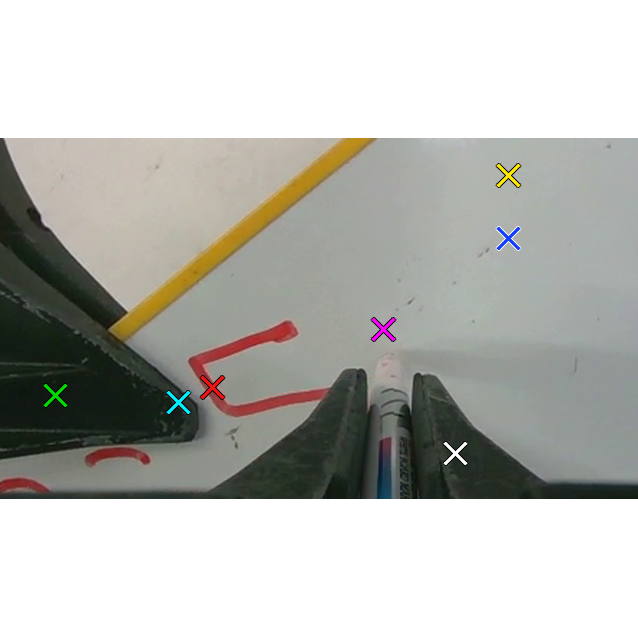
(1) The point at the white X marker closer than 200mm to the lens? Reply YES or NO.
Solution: YES.
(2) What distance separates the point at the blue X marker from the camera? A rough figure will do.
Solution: ~173mm.
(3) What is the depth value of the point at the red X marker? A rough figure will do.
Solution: ~193mm.
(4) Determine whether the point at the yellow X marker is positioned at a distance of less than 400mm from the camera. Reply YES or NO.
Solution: YES.
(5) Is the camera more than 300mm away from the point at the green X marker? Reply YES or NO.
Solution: NO.
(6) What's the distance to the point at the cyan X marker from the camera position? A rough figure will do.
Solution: ~190mm.
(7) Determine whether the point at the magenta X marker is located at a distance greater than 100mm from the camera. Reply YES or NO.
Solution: YES.
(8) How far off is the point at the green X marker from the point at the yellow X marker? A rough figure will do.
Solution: ~142mm.
